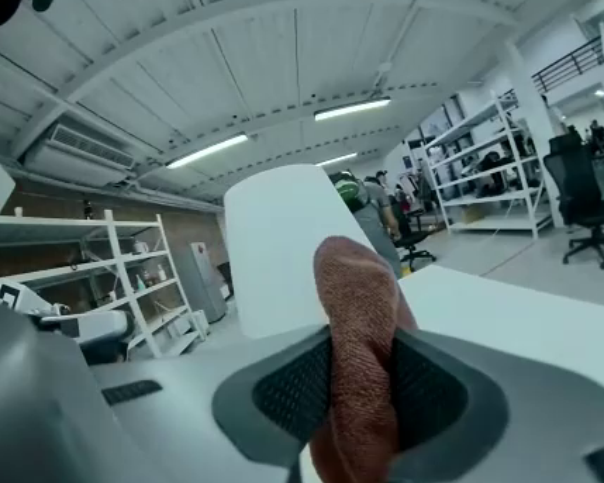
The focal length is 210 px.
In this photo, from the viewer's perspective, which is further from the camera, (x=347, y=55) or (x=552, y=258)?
(x=347, y=55)

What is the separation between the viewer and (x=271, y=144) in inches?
167.28

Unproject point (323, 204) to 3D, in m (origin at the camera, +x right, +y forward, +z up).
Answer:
(0.023, 0.237, 0.041)

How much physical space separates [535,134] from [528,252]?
5.194 ft

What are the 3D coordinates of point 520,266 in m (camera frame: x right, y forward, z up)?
(2.132, 1.408, -0.321)

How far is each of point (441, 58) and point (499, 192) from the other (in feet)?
7.671

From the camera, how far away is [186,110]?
8.089 feet

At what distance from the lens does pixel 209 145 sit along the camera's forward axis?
2.810 metres

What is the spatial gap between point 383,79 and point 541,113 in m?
2.387

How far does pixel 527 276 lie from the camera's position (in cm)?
123.1

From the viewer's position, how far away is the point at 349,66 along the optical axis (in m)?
2.254

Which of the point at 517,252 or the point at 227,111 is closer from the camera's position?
the point at 517,252

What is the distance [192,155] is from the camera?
287.5 cm

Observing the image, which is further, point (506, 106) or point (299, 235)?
point (506, 106)

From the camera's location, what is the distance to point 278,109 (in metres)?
3.013

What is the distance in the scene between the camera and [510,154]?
1833mm

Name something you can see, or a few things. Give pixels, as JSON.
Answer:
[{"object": "cloth", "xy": [358, 361]}]

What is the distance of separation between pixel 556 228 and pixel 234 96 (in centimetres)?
462.9
